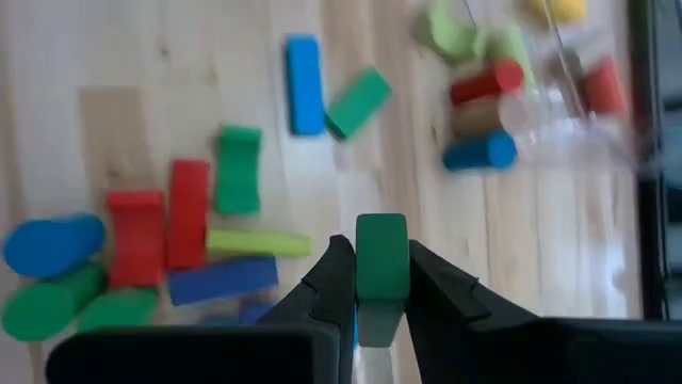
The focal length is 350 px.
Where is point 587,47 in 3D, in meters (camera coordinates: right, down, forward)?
(0.286, -0.174, 0.402)

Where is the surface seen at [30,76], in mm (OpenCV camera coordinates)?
(-202, -75, 217)

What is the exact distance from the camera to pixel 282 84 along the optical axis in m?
0.275

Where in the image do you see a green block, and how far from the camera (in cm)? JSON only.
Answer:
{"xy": [380, 256], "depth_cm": 8.9}

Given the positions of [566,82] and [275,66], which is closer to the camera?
[275,66]

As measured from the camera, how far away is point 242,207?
23.8 cm

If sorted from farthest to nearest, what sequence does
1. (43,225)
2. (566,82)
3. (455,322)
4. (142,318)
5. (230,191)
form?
1. (566,82)
2. (230,191)
3. (142,318)
4. (43,225)
5. (455,322)

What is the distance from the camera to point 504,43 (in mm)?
322

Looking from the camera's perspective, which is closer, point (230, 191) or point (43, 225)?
point (43, 225)

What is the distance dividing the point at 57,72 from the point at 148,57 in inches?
2.18

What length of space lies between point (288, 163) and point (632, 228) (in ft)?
1.465

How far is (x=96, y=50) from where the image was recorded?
0.229 m

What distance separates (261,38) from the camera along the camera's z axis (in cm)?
26.8

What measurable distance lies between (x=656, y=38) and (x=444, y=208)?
0.360m

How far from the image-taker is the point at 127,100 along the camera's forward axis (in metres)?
0.236

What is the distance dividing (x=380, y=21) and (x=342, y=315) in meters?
0.300

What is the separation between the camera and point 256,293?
10.39 inches

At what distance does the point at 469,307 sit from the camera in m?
0.065
